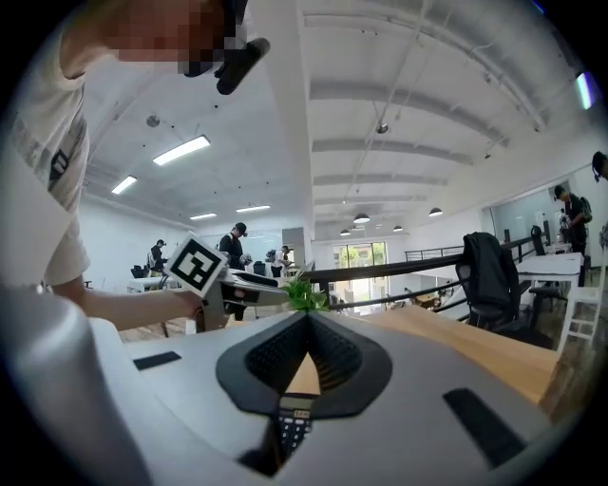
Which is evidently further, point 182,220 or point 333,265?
point 333,265

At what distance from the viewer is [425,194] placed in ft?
17.71

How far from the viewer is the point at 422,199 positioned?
18.210ft

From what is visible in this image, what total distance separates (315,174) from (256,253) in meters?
3.85

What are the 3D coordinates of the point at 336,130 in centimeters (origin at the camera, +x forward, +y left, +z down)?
(267.8, -67.1, -245.2)

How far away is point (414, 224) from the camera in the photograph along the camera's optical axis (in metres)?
6.34

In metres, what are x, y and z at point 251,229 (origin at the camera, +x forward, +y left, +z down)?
(6.046, 2.400, -0.544)

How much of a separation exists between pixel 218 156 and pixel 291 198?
10.940 ft

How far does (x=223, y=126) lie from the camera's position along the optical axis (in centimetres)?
220.4

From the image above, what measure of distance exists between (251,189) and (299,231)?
250.4cm

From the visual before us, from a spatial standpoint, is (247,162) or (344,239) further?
(344,239)

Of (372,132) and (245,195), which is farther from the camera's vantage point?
(245,195)

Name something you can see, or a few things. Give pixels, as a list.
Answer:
- calculator (293, 427)

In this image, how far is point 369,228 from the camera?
7285 mm

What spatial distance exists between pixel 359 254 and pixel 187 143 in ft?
25.17

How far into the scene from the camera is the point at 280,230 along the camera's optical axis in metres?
5.93

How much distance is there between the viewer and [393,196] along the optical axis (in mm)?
5720

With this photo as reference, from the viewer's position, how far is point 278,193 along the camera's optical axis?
5523 millimetres
